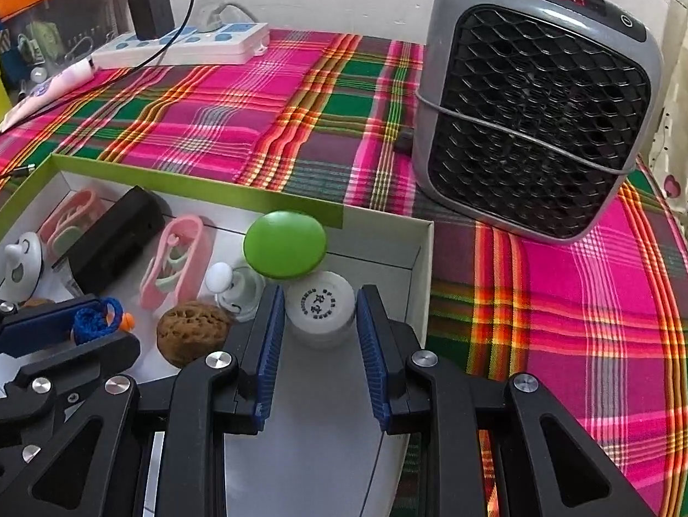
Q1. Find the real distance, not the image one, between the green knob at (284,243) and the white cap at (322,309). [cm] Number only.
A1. 2.9

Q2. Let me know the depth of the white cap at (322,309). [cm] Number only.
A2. 11.9

